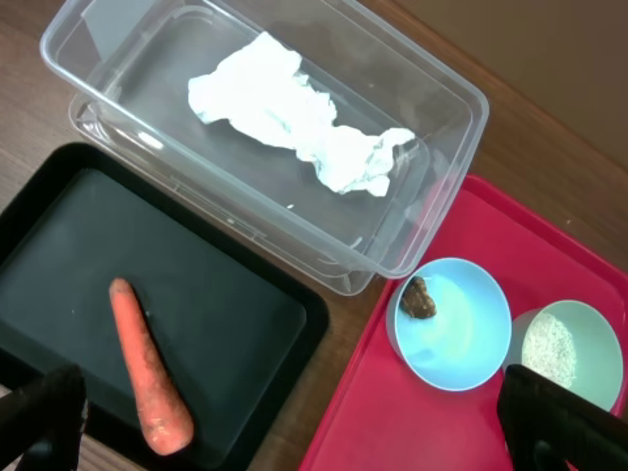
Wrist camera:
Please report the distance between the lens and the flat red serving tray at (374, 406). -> That's 0.408 metres.
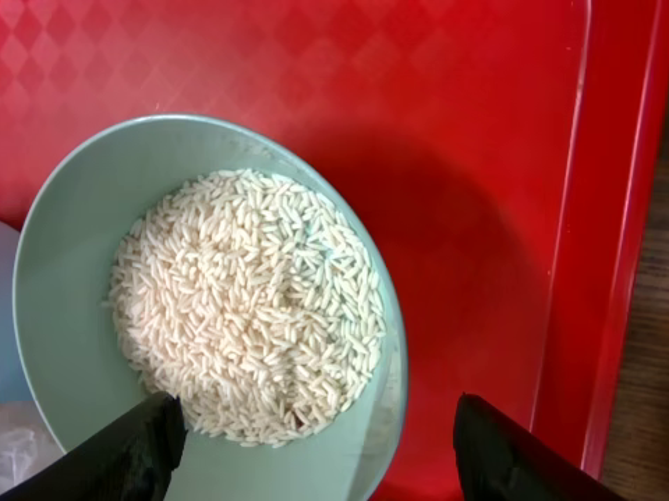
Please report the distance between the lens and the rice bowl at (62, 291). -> That's 0.143 metres.
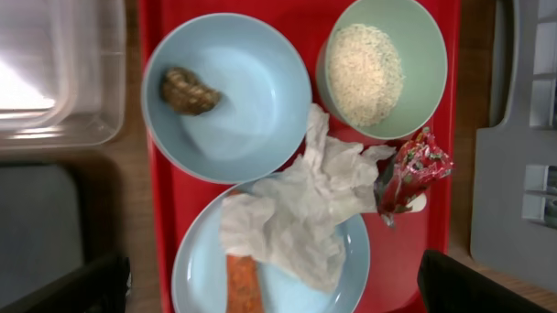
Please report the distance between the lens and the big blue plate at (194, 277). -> That's 0.262 metres.
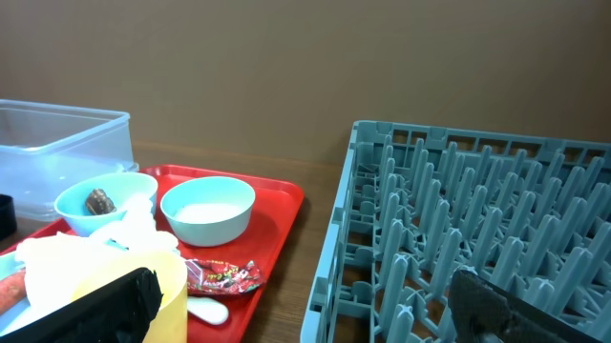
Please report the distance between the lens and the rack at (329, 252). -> That's 0.238 metres.
